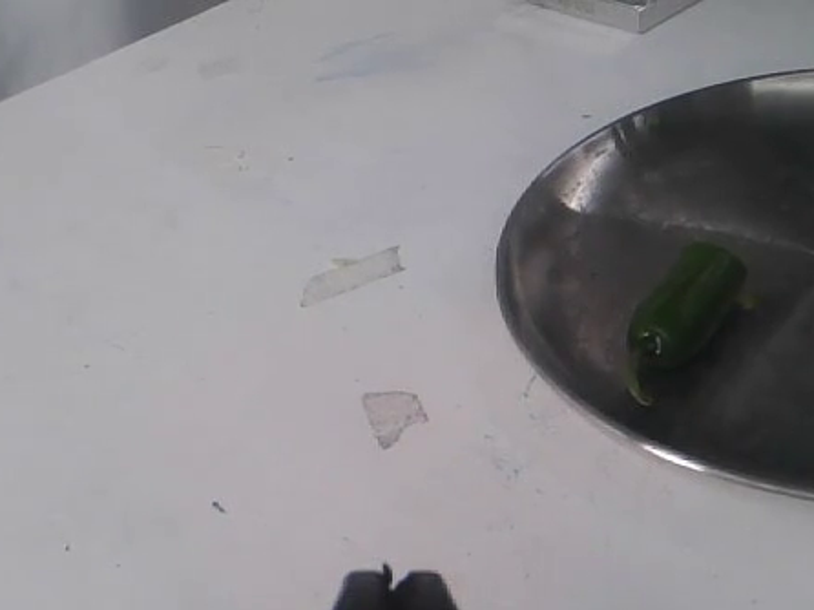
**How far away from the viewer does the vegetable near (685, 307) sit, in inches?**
I'd estimate 12.0 inches.

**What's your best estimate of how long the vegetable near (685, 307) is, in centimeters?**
About 5.9 centimeters.

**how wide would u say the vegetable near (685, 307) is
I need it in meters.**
Somewhere near 0.025 meters.

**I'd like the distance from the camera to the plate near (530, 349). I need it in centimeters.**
I'd estimate 32.8 centimeters.

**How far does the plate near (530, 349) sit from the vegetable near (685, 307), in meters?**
Best guess: 0.055 meters.

